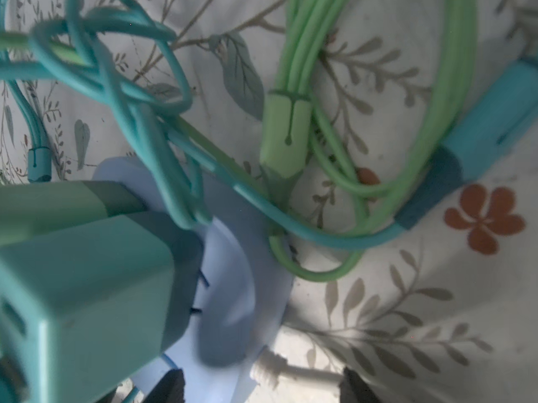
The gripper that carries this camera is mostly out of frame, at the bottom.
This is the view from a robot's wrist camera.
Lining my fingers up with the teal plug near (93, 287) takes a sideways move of 3.5 centimeters left.
